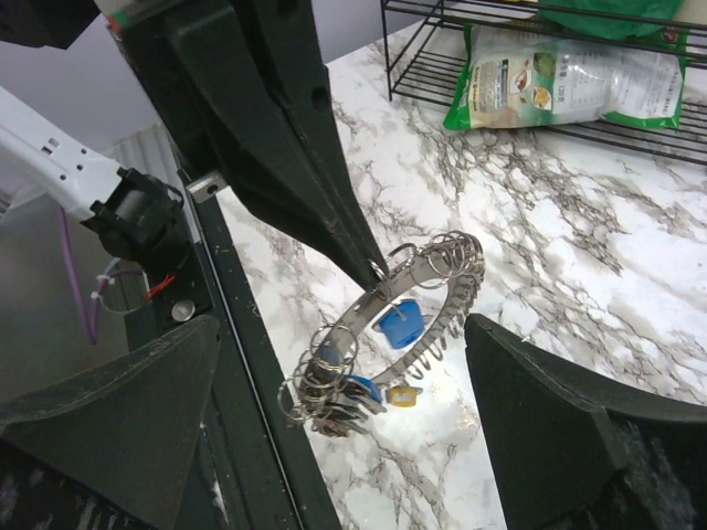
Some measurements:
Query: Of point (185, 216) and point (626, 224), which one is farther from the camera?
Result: Point (185, 216).
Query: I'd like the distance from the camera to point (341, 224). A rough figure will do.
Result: Around 18 centimeters.
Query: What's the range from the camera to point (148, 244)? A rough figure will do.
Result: Around 50 centimeters.
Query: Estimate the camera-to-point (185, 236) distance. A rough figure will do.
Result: Around 58 centimeters.
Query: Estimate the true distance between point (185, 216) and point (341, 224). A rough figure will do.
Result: Around 51 centimeters.
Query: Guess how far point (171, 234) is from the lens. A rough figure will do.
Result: Around 54 centimeters.
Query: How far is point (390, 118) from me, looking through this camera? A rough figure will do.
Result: Around 65 centimeters.
